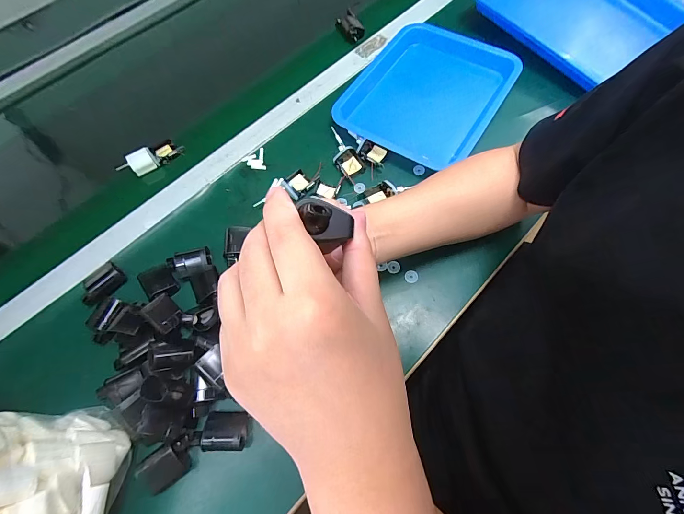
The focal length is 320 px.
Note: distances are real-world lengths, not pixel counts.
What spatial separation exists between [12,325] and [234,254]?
301 mm

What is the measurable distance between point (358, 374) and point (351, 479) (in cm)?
4.8

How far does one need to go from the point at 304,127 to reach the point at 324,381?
482 millimetres

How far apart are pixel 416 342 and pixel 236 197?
33.4cm

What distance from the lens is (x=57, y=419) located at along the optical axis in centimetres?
33.3

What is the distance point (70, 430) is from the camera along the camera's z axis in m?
0.321

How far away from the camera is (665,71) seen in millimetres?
213

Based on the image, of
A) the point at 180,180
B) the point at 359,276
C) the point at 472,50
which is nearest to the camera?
the point at 359,276

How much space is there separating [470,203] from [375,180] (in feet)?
0.548

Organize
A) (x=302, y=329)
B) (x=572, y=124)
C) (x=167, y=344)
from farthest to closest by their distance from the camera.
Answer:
(x=167, y=344), (x=572, y=124), (x=302, y=329)

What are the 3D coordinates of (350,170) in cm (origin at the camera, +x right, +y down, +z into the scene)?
(1.3, -13.1, 48.7)

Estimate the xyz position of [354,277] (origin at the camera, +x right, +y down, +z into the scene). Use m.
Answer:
(0.007, 0.012, 0.183)

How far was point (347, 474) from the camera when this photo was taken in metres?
0.145

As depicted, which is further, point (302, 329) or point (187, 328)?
point (187, 328)

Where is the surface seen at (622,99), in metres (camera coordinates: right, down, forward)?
(0.213, -0.120, 0.244)

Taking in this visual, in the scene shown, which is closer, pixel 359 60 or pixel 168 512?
pixel 168 512

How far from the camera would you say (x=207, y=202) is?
48.0 cm

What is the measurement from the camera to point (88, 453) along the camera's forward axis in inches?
12.06

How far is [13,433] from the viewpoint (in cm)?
28.8

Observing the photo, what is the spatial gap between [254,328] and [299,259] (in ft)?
0.119

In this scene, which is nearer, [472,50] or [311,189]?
[311,189]

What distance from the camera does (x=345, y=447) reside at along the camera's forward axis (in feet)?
0.476

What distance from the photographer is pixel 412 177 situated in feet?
1.601
